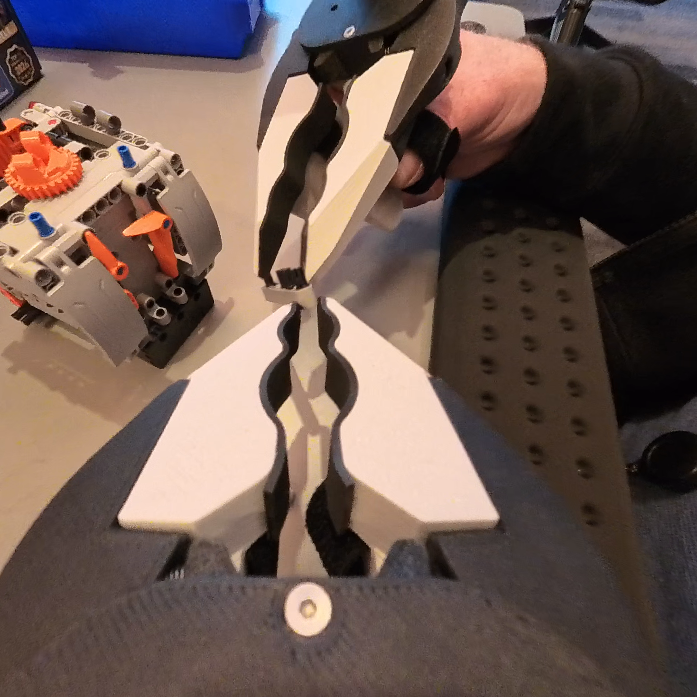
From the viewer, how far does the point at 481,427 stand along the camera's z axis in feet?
0.28

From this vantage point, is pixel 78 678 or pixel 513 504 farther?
pixel 513 504

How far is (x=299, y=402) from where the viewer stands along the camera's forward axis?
0.721 ft

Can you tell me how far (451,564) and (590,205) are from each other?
0.955 ft

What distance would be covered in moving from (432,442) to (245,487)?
0.04m

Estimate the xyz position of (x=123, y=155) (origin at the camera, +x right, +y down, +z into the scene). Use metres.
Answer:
(-0.099, -0.084, 0.156)

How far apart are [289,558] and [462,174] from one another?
25.0 cm

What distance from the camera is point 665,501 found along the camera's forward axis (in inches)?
8.27

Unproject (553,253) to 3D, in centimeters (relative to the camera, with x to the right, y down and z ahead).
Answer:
(13.4, -6.4, 27.2)

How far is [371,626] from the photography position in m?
0.05

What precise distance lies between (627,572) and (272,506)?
182mm

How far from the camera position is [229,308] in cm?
24.6

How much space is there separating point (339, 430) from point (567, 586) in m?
0.04

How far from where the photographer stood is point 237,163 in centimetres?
31.7

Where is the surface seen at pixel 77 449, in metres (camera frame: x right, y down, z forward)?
(-0.146, 0.054, 0.191)

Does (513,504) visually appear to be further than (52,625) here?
Yes

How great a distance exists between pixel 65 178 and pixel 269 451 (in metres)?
0.15

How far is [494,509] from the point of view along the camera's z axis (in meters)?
0.07

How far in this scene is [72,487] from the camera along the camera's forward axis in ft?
0.21

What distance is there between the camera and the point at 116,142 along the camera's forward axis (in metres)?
0.17
